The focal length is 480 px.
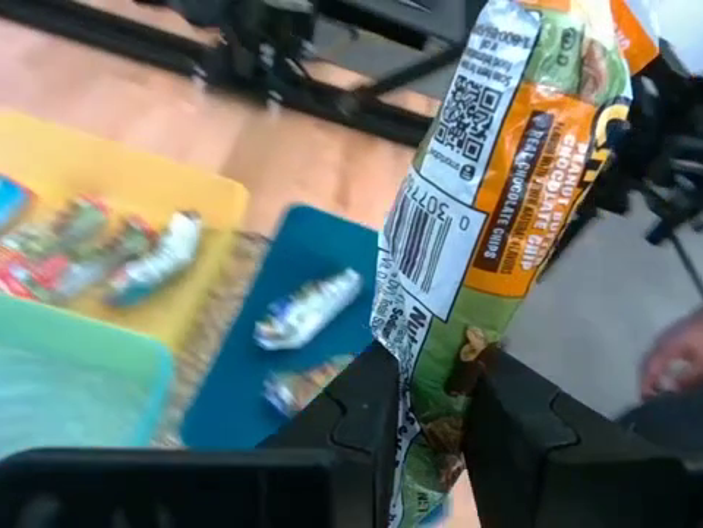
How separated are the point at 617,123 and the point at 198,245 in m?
0.459

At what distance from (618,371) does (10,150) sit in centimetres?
184.9

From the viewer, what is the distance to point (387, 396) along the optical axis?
2.82 inches

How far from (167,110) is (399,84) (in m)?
0.320

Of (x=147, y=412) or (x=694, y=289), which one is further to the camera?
(x=694, y=289)

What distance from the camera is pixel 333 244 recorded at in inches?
19.02

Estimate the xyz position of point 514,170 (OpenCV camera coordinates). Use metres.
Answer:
(0.024, -0.014, 0.070)

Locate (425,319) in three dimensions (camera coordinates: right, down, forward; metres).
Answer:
(0.013, 0.010, 0.082)

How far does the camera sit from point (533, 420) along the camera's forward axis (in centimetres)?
6.3

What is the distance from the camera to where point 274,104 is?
2.359 feet

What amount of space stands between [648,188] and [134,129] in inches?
28.45

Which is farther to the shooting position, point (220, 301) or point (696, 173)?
point (696, 173)

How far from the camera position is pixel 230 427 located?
0.378m

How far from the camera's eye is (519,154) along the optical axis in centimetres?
6.9

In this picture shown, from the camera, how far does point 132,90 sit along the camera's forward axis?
0.647 meters

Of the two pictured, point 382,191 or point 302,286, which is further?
point 382,191

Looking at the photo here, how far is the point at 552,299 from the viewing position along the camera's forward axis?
1836mm
